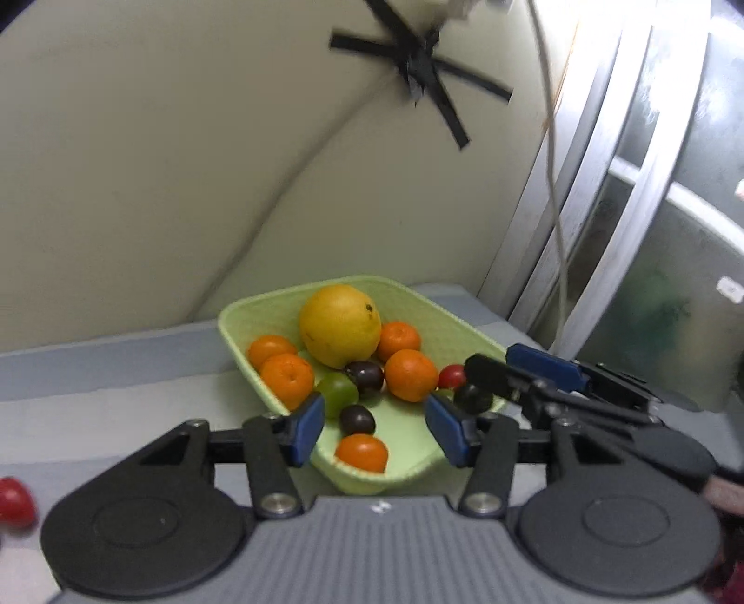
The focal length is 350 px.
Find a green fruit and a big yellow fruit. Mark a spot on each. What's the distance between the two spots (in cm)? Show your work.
Green fruit: at (339, 393), depth: about 21.9 cm
Big yellow fruit: at (339, 319), depth: about 24.1 cm
Difference in the image plane: about 4.7 cm
Depth difference = 24.1 - 21.9 = 2.2 cm
Distance = sqrt(difference in the image plane^2 + depth difference^2) = sqrt(4.7^2 + 2.2^2) = 5.2 cm
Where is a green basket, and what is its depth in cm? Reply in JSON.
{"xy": [450, 340], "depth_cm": 28.7}
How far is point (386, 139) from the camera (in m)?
0.290
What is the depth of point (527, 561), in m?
0.043
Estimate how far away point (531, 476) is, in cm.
22.2
